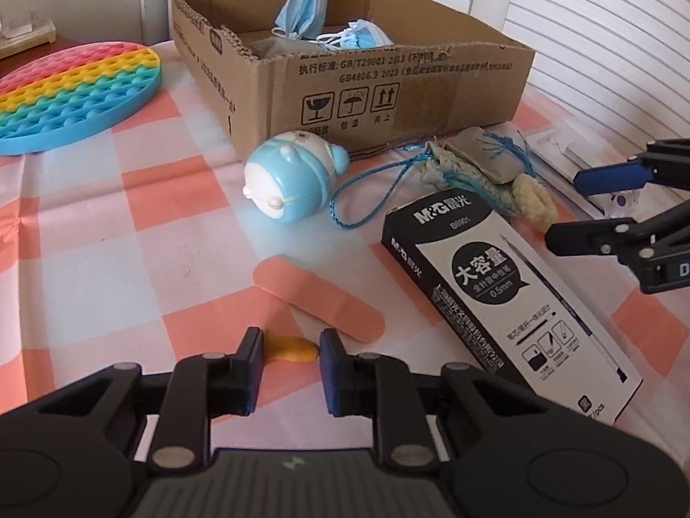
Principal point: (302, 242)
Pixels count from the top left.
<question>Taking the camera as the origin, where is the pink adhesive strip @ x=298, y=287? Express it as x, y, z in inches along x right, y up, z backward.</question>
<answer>(0.1, -0.9, -7.6)</answer>
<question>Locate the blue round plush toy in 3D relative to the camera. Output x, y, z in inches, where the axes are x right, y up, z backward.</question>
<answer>(0.0, 1.3, -7.6)</answer>
